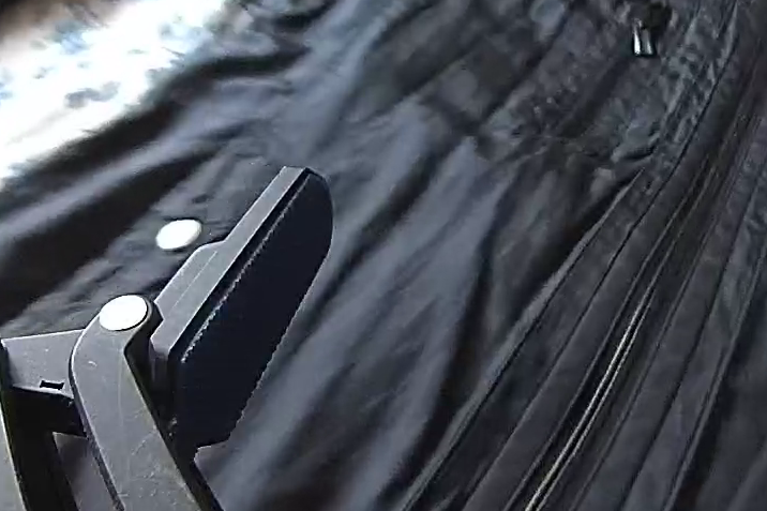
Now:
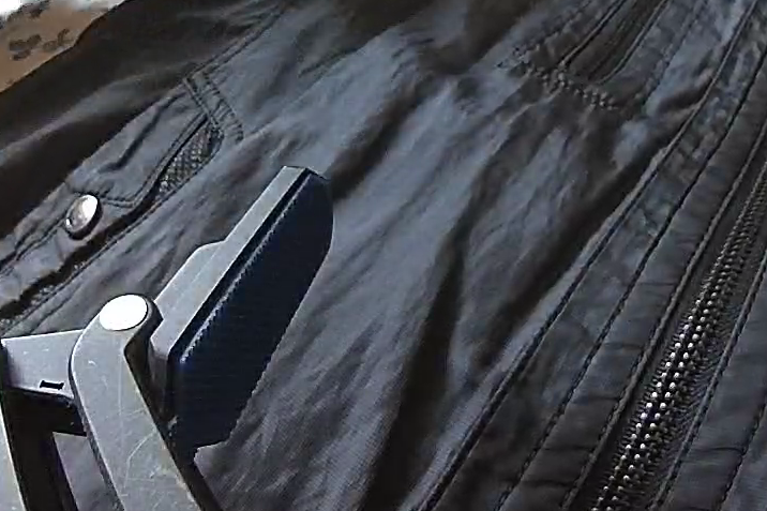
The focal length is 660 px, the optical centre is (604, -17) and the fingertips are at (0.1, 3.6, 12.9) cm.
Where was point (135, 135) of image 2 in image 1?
[212, 175]
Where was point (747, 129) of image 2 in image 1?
[686, 173]
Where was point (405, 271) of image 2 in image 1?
[450, 269]
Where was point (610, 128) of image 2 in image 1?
[587, 171]
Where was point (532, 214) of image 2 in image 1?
[537, 229]
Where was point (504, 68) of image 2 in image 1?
[506, 129]
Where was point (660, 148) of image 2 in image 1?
[623, 186]
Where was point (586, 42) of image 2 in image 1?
[566, 110]
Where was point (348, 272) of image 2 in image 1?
[403, 276]
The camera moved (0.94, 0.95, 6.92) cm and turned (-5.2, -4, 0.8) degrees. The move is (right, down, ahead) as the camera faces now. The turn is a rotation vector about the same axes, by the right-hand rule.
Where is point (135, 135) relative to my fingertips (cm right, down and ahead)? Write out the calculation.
Same point in image 1: (212, 175)
Lens distortion: too large to triangulate
Depth: about 16.1 cm
Right of the camera: about -14.4 cm
Down from the camera: about 4.7 cm
Offset = (right, down, depth) - fingertips = (-14.4, 4.7, 16.1) - (0.1, 3.6, 12.9) = (-14.5, 1.1, 3.2) cm
If I closed now, would that point be between the fingertips? no
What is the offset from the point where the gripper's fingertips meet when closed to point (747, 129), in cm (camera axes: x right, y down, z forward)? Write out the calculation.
Same point in image 1: (686, 173)
Lens distortion: too large to triangulate
Depth: about 17.5 cm
Right of the camera: about 3.9 cm
Down from the camera: about 4.0 cm
Offset = (right, down, depth) - fingertips = (3.9, 4.0, 17.5) - (0.1, 3.6, 12.9) = (3.8, 0.4, 4.6) cm
If I closed now, would that point be between the fingertips? no
